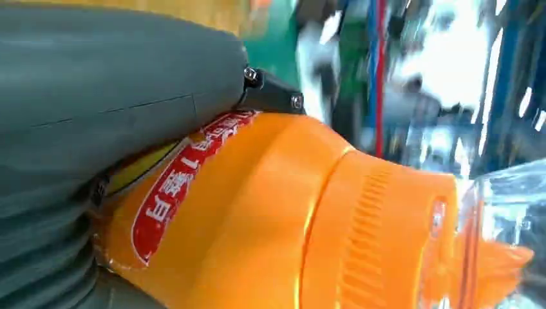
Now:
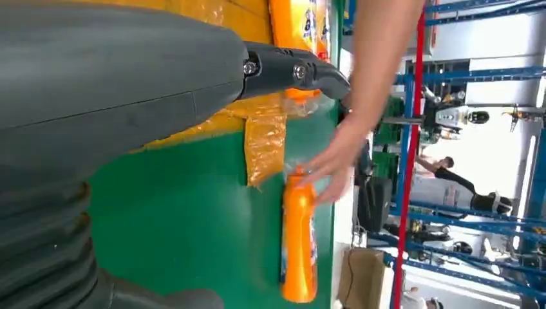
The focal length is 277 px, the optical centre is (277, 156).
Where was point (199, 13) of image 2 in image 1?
out of view
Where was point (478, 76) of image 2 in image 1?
out of view
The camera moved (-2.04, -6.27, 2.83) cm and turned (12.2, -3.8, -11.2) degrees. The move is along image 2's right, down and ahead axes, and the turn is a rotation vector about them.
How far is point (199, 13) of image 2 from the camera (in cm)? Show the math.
Same point in image 1: out of view, so can't triangulate
Depth by eye ≈ 34.1 cm
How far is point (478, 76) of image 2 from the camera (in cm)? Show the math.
Same point in image 1: out of view, so can't triangulate
Depth by eye ≈ 173.2 cm
